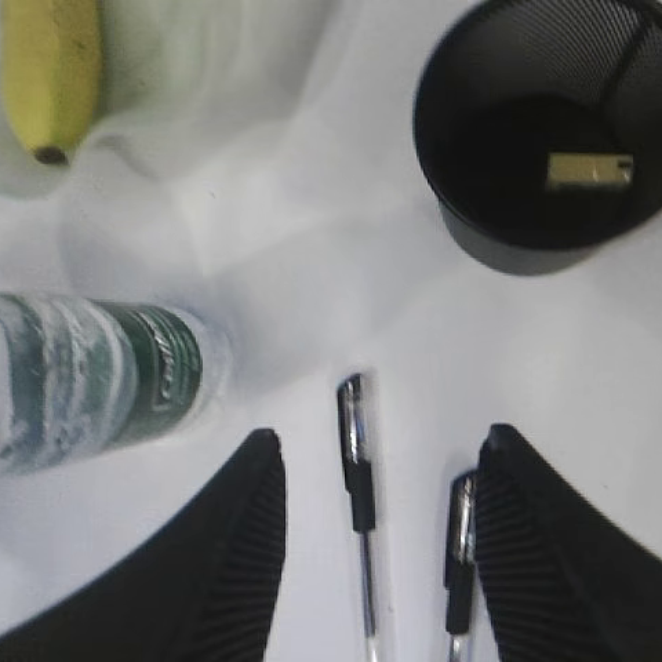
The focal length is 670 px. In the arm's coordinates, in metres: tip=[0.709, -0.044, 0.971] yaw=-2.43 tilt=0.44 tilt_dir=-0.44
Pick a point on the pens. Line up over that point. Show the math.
Pens: pixel (360, 477)
Going straight down, the gripper lands at: (445, 353)
Error right in the picture ~ -0.036 m
Error up in the picture ~ -0.052 m
Picture right, in the arm's axes = (cos(yaw), sin(yaw)) = (cos(-2.43), sin(-2.43)) = (-0.757, -0.653)
Picture up, in the arm's axes = (-sin(yaw), cos(yaw)) = (0.653, -0.757)
Move = error right * picture right + error up * picture up = -0.036 * (-0.757, -0.653) + (-0.052) * (0.653, -0.757) = (-0.007, 0.063) m
Target = tip + move = (0.709, -0.044) + (-0.007, 0.063) = (0.702, 0.019) m
Length of the move = sqrt((-0.007)**2 + 0.063**2) = 0.063 m
Lined up to begin with (within 0.02 m)? 0.063 >= 0.02, so no
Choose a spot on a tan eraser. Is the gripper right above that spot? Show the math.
Tan eraser: pixel (589, 170)
Going straight down, the gripper lands at: (445, 353)
Error right in the picture ~ 0.058 m
Error up in the picture ~ 0.074 m
Picture right, in the arm's axes = (cos(yaw), sin(yaw)) = (cos(-2.43), sin(-2.43)) = (-0.757, -0.653)
Picture up, in the arm's axes = (-sin(yaw), cos(yaw)) = (0.653, -0.757)
Move = error right * picture right + error up * picture up = 0.058 * (-0.757, -0.653) + 0.074 * (0.653, -0.757) = (0.004, -0.094) m
Target = tip + move = (0.709, -0.044) + (0.004, -0.094) = (0.713, -0.138) m
Length of the move = sqrt(0.004**2 + (-0.094)**2) = 0.094 m
Lined up (within 0.02 m)? 0.094 >= 0.02, so no
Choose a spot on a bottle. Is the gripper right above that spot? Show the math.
Bottle: pixel (76, 378)
Going straight down, the gripper lands at: (445, 353)
Error right in the picture ~ -0.104 m
Error up in the picture ~ 0.002 m
Picture right, in the arm's axes = (cos(yaw), sin(yaw)) = (cos(-2.43), sin(-2.43)) = (-0.757, -0.653)
Picture up, in the arm's axes = (-sin(yaw), cos(yaw)) = (0.653, -0.757)
Move = error right * picture right + error up * picture up = -0.104 * (-0.757, -0.653) + 0.002 * (0.653, -0.757) = (0.080, 0.066) m
Target = tip + move = (0.709, -0.044) + (0.080, 0.066) = (0.789, 0.022) m
Length of the move = sqrt(0.080**2 + 0.066**2) = 0.104 m
Lined up (within 0.02 m)? 0.104 >= 0.02, so no
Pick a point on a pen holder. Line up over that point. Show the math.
Pen holder: pixel (560, 131)
Going straight down, the gripper lands at: (445, 353)
Error right in the picture ~ 0.049 m
Error up in the picture ~ 0.094 m
Picture right, in the arm's axes = (cos(yaw), sin(yaw)) = (cos(-2.43), sin(-2.43)) = (-0.757, -0.653)
Picture up, in the arm's axes = (-sin(yaw), cos(yaw)) = (0.653, -0.757)
Move = error right * picture right + error up * picture up = 0.049 * (-0.757, -0.653) + 0.094 * (0.653, -0.757) = (0.024, -0.103) m
Target = tip + move = (0.709, -0.044) + (0.024, -0.103) = (0.733, -0.147) m
Length of the move = sqrt(0.024**2 + (-0.103)**2) = 0.106 m
Lined up to begin with (within 0.02 m)? 0.106 >= 0.02, so no
